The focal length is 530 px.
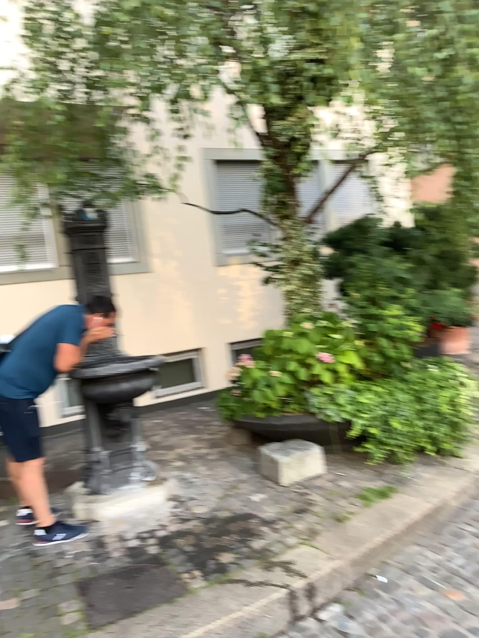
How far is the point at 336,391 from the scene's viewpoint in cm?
393

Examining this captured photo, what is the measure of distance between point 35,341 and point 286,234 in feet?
8.30

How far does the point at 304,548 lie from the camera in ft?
9.61

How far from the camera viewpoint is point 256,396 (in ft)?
13.5

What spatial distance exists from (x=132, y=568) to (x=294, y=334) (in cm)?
208

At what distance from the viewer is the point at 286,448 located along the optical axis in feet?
12.9

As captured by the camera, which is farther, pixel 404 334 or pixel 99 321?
pixel 404 334

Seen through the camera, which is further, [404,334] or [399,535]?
[404,334]

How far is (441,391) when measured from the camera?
412 cm

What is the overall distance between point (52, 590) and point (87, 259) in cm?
209

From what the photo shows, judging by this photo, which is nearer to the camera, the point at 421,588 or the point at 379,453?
the point at 421,588

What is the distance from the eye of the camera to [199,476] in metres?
4.10

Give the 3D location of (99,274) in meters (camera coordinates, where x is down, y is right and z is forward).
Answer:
(-0.31, -1.00, 3.79)

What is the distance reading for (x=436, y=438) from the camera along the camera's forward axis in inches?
156

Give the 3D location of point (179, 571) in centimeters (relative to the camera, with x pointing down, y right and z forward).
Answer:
(134, -32, 281)

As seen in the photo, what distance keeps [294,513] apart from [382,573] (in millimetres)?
672

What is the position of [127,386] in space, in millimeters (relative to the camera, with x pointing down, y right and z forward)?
(434, -710, 3346)

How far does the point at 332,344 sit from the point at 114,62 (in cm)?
247

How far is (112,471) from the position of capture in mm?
3832

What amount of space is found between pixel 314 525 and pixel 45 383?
1829 mm

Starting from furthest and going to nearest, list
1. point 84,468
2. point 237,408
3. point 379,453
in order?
point 237,408, point 84,468, point 379,453

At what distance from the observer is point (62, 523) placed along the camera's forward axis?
11.4ft

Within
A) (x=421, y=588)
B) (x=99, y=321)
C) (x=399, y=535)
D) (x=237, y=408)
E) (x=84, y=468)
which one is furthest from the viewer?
(x=237, y=408)
